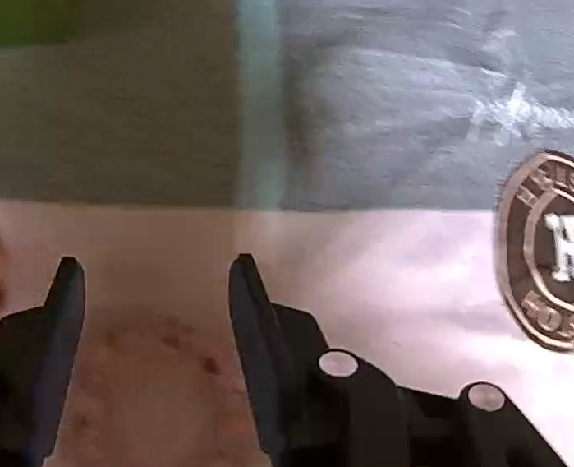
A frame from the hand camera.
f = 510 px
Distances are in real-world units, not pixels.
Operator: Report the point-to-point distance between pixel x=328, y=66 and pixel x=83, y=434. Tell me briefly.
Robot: distance from pixel x=328, y=66 to pixel x=83, y=434 is roughly 15.0 cm
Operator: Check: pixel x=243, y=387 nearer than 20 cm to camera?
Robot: Yes.
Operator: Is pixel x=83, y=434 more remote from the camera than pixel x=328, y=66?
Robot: No.
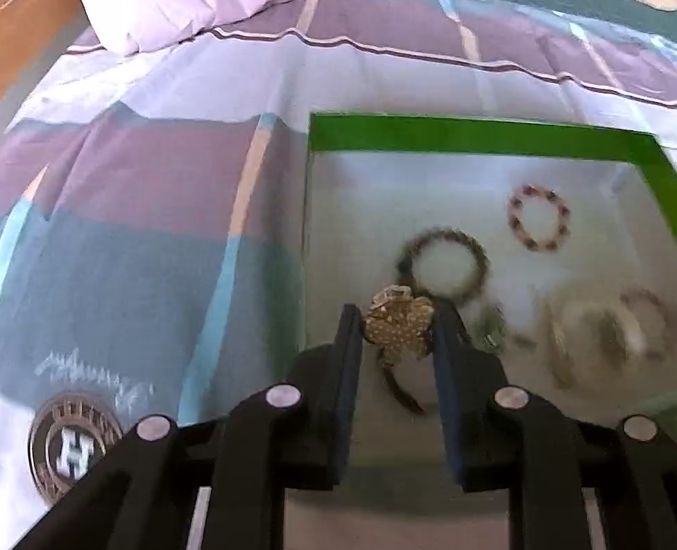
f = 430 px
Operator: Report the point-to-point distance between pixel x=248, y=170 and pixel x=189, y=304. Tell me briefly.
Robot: distance from pixel x=248, y=170 to pixel x=189, y=304 is roughly 11.3 cm
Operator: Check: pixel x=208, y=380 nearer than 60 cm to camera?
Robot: Yes.
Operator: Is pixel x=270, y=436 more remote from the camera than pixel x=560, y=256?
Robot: No.
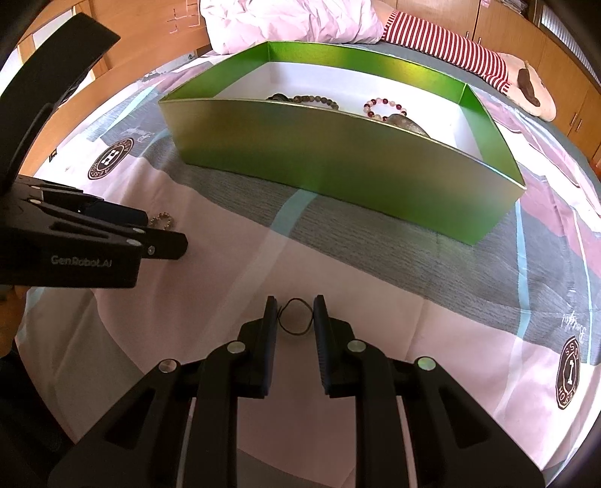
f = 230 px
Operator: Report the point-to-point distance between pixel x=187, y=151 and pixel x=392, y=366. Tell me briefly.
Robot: distance from pixel x=187, y=151 to pixel x=392, y=366 is roughly 21.5 cm
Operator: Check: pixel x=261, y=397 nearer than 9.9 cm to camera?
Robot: Yes.
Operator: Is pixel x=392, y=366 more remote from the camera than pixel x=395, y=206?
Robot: No.
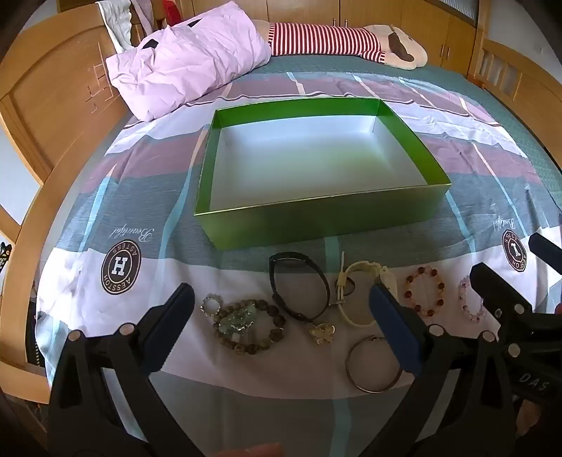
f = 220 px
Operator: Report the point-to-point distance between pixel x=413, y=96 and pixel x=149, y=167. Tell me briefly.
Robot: distance from pixel x=413, y=96 to pixel x=149, y=167 is roughly 71.3 cm
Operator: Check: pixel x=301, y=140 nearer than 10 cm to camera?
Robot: No.
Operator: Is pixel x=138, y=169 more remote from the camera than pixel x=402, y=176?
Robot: Yes.
